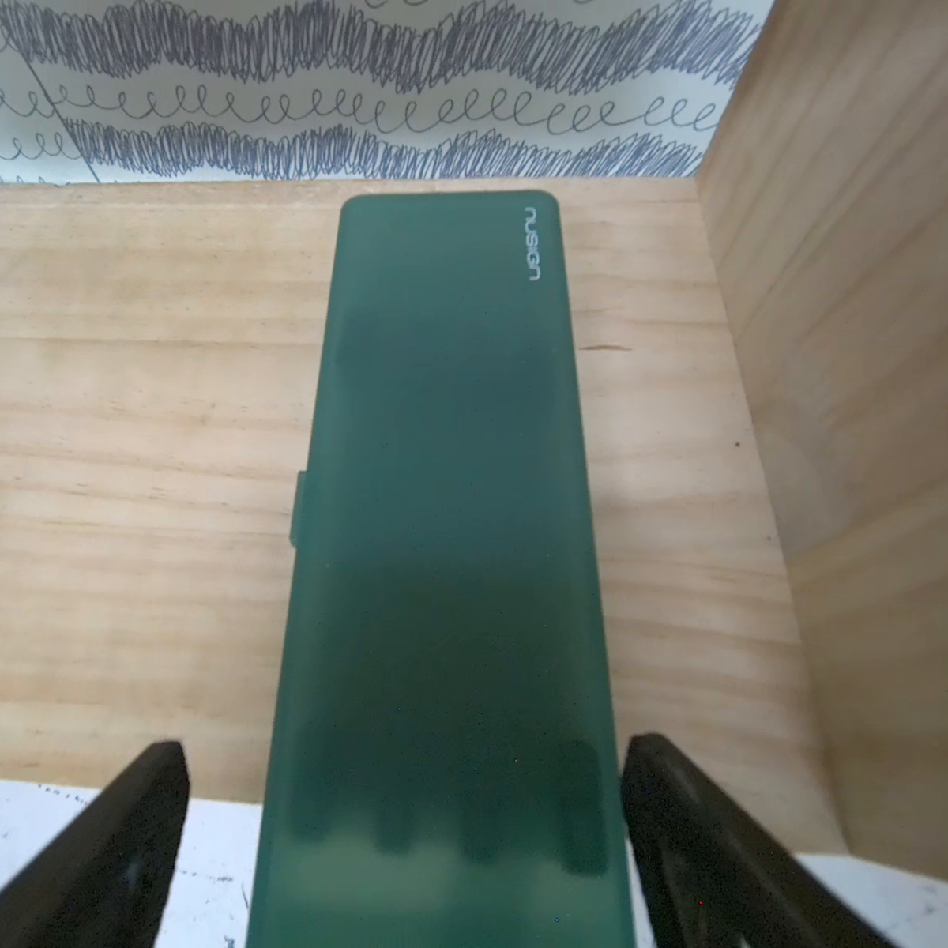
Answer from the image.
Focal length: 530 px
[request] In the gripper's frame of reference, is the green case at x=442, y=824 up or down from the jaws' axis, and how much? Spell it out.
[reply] sixteen millimetres down
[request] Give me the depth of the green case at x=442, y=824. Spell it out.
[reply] one hundred two millimetres
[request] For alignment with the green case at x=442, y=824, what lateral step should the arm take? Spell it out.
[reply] eight millimetres right
